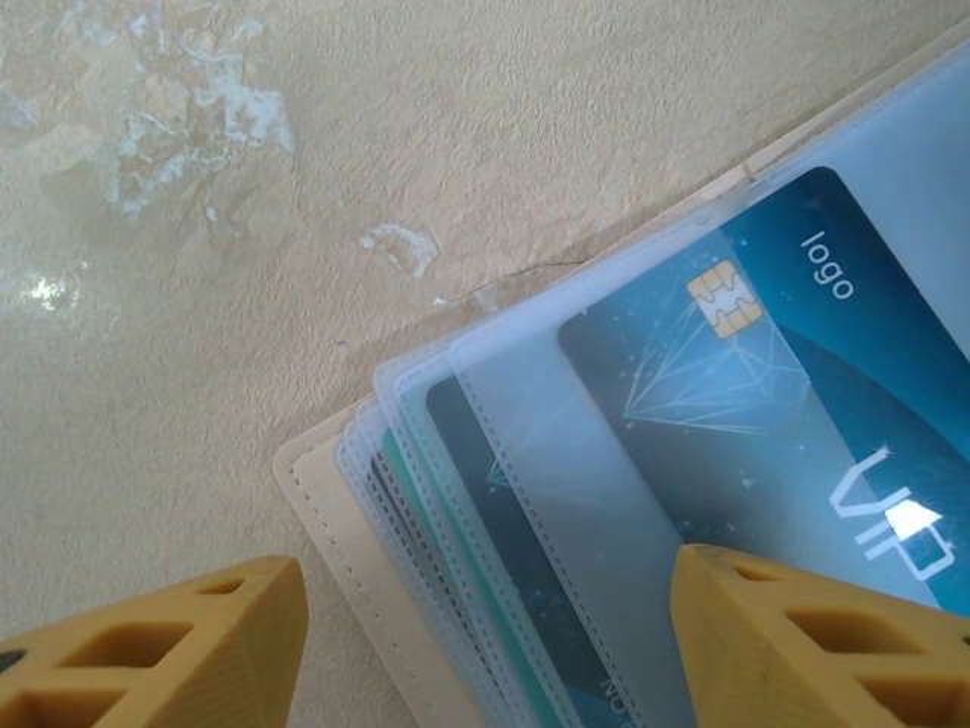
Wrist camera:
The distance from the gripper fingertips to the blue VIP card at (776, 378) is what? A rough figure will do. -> ~6 centimeters
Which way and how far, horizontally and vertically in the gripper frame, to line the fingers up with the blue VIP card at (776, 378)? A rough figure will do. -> 5 centimeters right; 3 centimeters up
